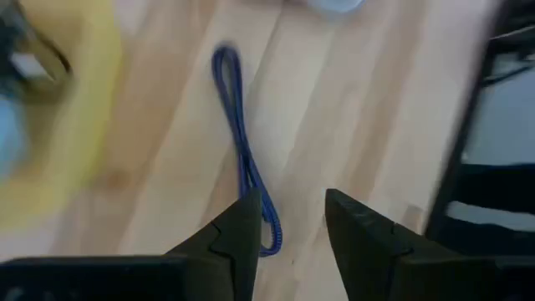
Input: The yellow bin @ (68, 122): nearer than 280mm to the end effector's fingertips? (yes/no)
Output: Yes
